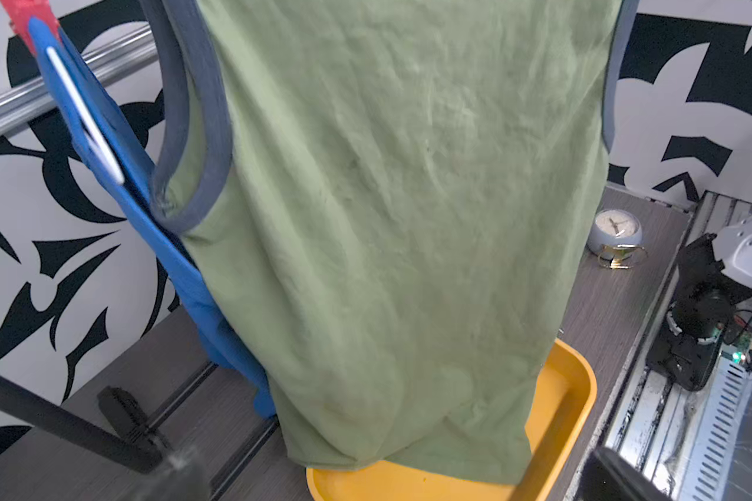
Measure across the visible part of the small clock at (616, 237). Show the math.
Physical span ≈ 9.4 cm
Edges: (607, 263), (626, 211)
Span in the image = √((626 - 607)² + (263 - 211)²) = 55 px
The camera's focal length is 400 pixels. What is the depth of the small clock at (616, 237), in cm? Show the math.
Depth = focal length · physical span / span in the image = 400 · 9.4 / 55 = 68.4 cm
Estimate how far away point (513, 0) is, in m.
0.241
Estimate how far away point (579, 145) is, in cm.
30.3
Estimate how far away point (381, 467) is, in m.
0.538
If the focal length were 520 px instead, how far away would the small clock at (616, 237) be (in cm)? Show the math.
Depth = focal length · physical span / span in the image = 520 · 9.4 / 55 = 88.9 cm
